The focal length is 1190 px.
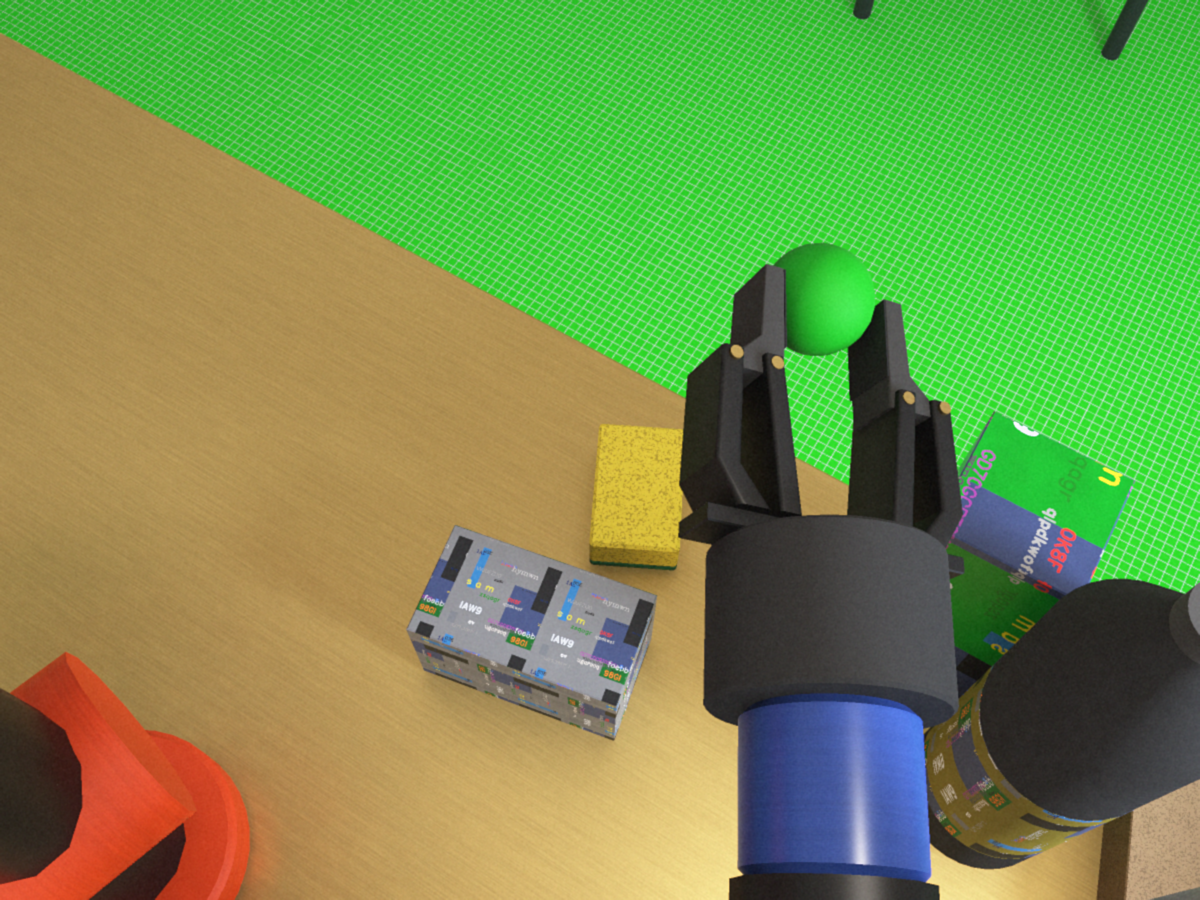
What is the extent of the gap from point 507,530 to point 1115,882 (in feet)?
1.338

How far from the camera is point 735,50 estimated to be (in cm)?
181.0

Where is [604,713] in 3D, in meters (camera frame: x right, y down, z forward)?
(0.003, 0.147, 0.663)

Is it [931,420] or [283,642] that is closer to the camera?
[931,420]

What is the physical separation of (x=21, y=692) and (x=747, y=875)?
1.225 feet

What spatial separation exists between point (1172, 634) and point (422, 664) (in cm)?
42.9

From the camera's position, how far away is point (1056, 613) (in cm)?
50.0

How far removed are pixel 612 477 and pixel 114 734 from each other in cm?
33.7

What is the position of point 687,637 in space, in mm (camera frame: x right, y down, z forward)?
(55, 117, 741)

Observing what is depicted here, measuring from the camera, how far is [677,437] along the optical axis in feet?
2.517

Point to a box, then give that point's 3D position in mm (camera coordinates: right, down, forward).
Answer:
(1023, 537), at (201, 42, 565)

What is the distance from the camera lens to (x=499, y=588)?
26.40 inches

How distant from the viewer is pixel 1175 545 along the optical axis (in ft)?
4.729

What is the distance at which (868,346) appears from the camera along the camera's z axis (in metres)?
0.420

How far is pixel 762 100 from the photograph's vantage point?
1764 mm

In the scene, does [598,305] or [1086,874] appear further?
[598,305]

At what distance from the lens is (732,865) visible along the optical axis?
67.9cm

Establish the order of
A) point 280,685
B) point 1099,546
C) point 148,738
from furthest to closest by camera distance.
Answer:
1. point 280,685
2. point 148,738
3. point 1099,546
